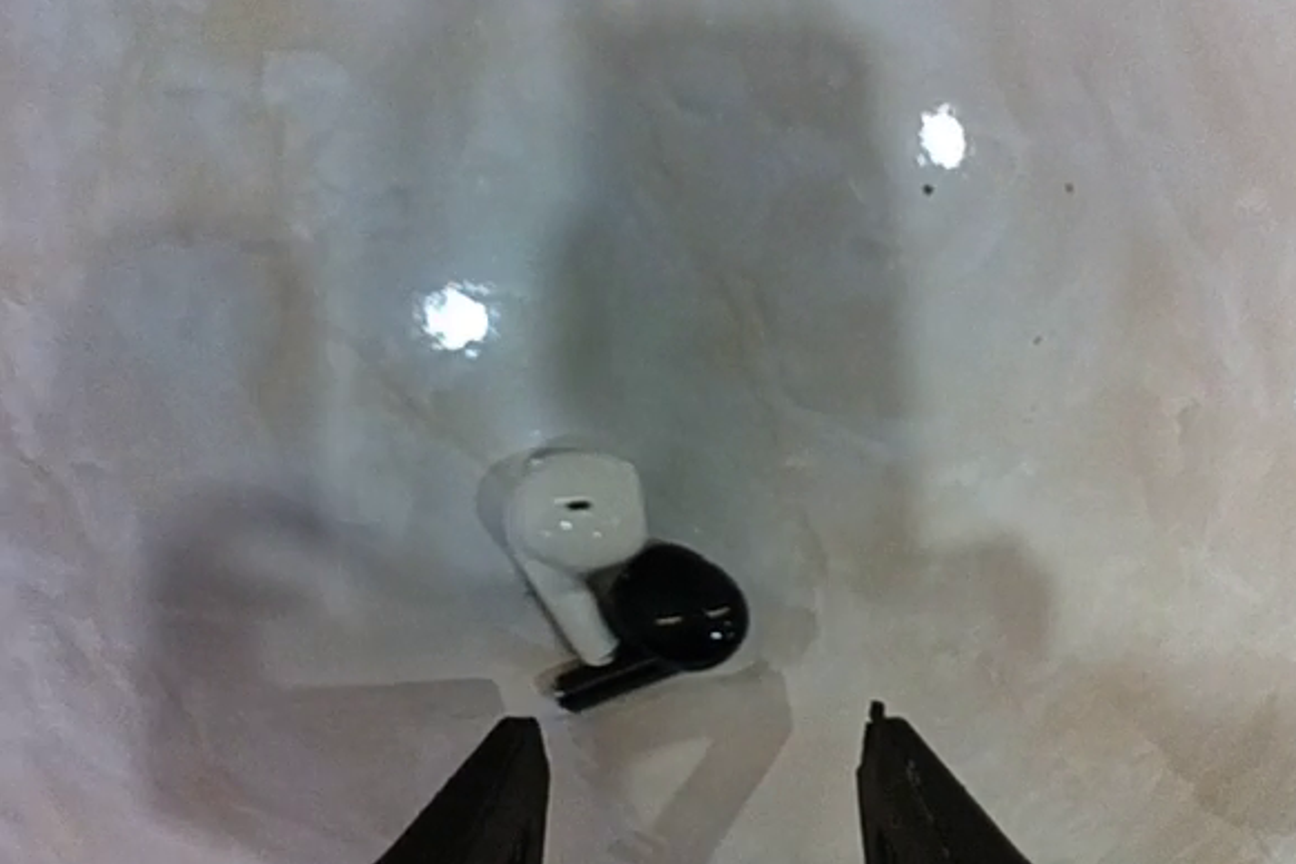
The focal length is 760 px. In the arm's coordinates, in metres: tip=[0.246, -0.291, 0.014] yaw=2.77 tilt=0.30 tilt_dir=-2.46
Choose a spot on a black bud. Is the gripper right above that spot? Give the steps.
Black bud: pixel (675, 606)
Where the gripper would land: (687, 697)
Error right in the image ≈ -0.003 m
Error up in the image ≈ 0.021 m
Image right, in the arm's axes = (cos(yaw), sin(yaw)) = (cos(2.77), sin(2.77)) = (-0.932, 0.363)
Image up, in the arm's axes = (-sin(yaw), cos(yaw)) = (-0.363, -0.932)
Move = error right · image right + error up · image up = -0.003 · (-0.932, 0.363) + 0.021 · (-0.363, -0.932) = (-0.005, -0.021) m
Target = tip + move = (0.246, -0.291) + (-0.005, -0.021) = (0.241, -0.312) m
Length of the move = √((-0.005)² + (-0.021)²) = 0.022 m
Lined up (within 0.02 m)? 0.022 ≥ 0.02, so no
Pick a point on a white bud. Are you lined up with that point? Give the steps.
White bud: pixel (568, 517)
Where the gripper would land: (687, 697)
Error right in the image ≈ -0.015 m
Error up in the image ≈ 0.034 m
Image right, in the arm's axes = (cos(yaw), sin(yaw)) = (cos(2.77), sin(2.77)) = (-0.932, 0.363)
Image up, in the arm's axes = (-sin(yaw), cos(yaw)) = (-0.363, -0.932)
Move = error right · image right + error up · image up = -0.015 · (-0.932, 0.363) + 0.034 · (-0.363, -0.932) = (0.002, -0.037) m
Target = tip + move = (0.246, -0.291) + (0.002, -0.037) = (0.248, -0.328) m
Length of the move = √(0.002² + (-0.037)²) = 0.037 m
Lined up (within 0.02 m)? 0.037 ≥ 0.02, so no
